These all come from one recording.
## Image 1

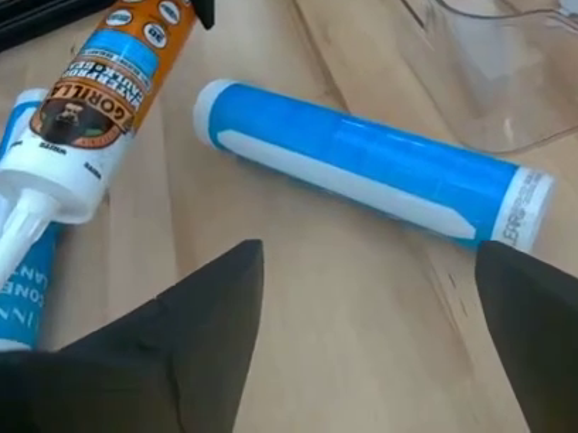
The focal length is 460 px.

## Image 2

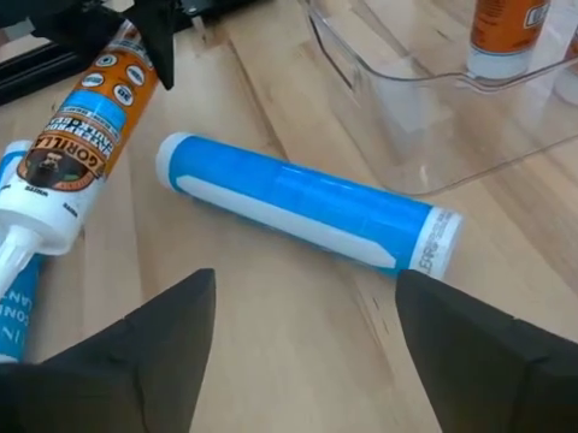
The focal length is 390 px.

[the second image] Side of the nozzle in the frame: left.
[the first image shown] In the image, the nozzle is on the left.
